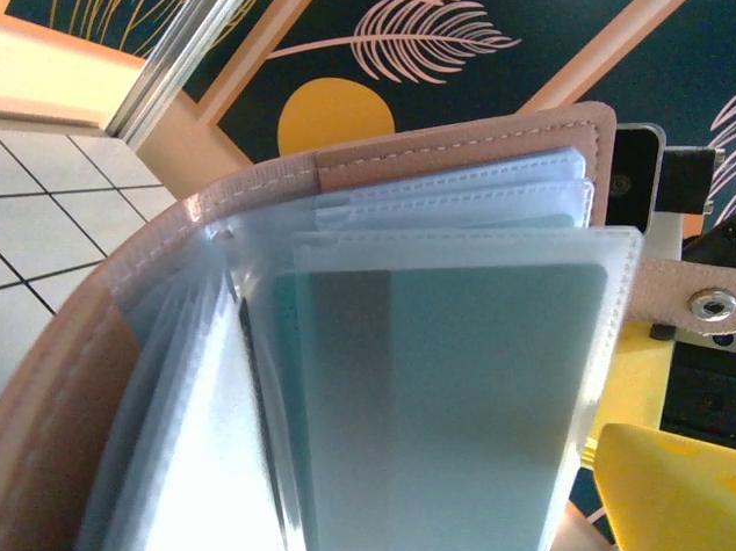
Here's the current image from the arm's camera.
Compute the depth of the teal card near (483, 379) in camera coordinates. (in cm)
8.8 cm

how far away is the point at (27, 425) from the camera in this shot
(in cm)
6.0 cm

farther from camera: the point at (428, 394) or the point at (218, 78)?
the point at (218, 78)

